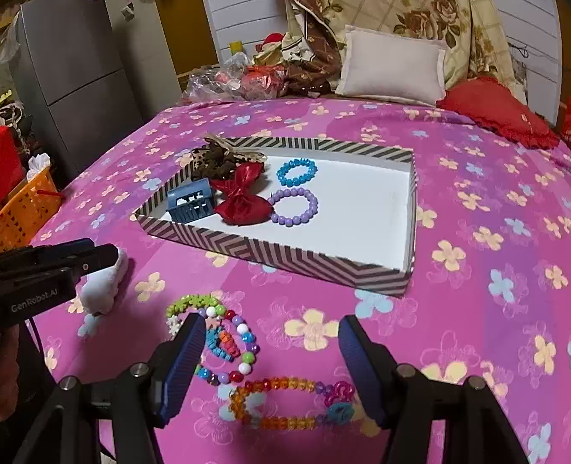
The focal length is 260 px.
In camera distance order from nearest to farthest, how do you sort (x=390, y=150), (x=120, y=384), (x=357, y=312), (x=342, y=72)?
(x=120, y=384) < (x=357, y=312) < (x=390, y=150) < (x=342, y=72)

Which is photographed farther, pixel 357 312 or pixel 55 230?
pixel 55 230

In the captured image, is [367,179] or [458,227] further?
[367,179]

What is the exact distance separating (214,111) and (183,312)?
2.517 ft

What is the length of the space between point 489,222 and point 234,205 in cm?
33.4

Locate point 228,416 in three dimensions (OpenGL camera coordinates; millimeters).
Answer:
(-40, -135, -151)

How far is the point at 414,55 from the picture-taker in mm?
728

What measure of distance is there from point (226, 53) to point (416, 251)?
1411 millimetres

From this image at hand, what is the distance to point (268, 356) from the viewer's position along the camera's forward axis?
0.187 metres

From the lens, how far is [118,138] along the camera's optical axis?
1.229 metres

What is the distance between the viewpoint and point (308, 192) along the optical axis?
1.076 ft

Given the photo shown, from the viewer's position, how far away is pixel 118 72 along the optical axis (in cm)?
107.9

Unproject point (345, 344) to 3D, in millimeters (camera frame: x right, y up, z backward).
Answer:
(27, -49, -105)

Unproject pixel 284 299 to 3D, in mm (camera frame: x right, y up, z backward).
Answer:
(-1, -60, -227)

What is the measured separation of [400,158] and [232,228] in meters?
0.259

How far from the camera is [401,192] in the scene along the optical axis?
318 mm

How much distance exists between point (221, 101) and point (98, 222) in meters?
0.691

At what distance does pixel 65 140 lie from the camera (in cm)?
90.3

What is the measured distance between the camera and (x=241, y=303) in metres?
0.229

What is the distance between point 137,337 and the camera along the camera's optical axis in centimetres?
20.9

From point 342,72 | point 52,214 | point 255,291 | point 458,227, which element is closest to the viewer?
point 255,291

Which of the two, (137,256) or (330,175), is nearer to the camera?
(137,256)

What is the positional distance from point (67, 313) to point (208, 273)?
0.215 meters
